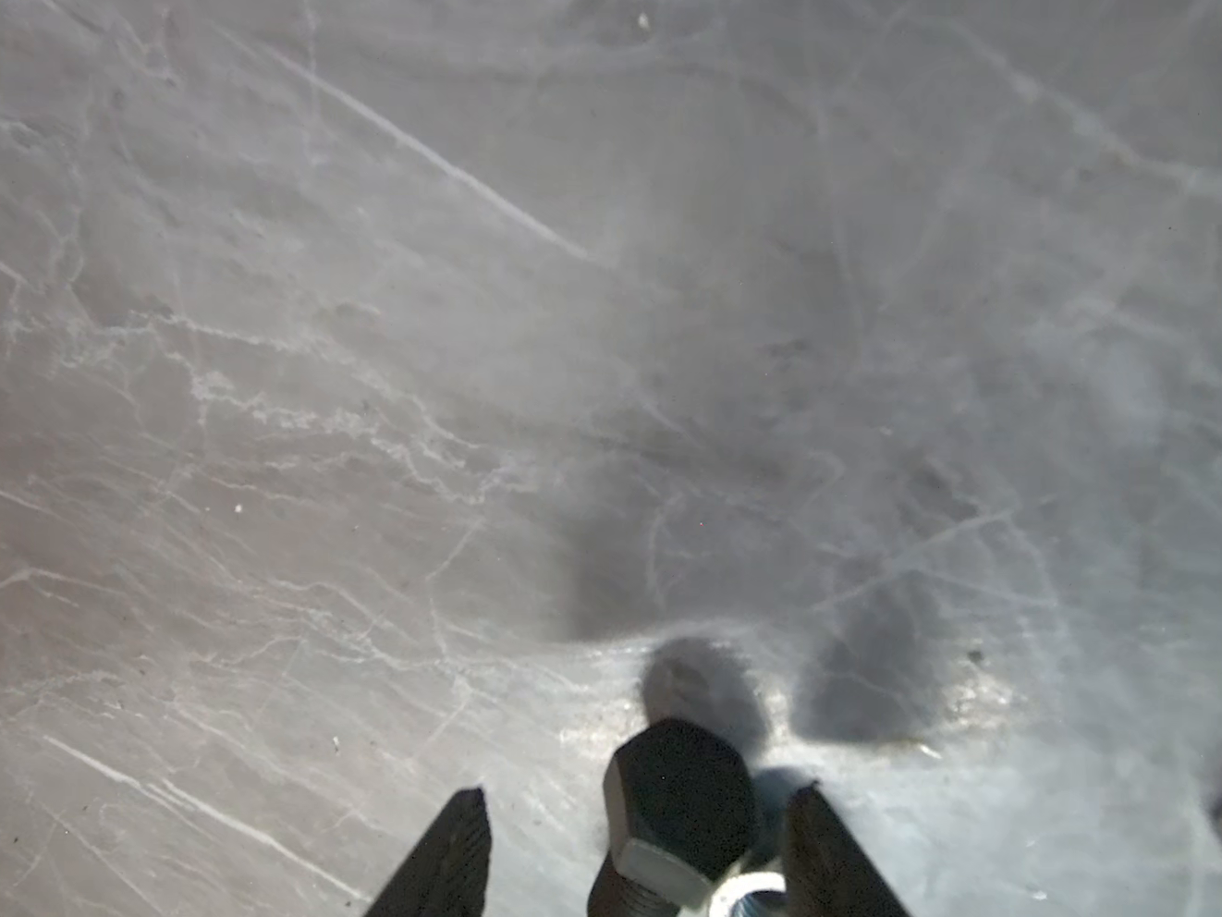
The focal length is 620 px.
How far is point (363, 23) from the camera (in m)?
0.100
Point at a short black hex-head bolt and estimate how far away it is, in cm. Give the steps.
Location: (683, 816)
Edges: (609, 835), (745, 853)
Apparent size = sqrt((745 - 609)**2 + (853 - 835)**2) = 137 px
True size ~ 2.2 cm
Distance = focal length * true size / apparent size = 620 * 2.2 / 137 = 10.0 cm
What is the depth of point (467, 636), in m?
0.123
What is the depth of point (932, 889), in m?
0.109
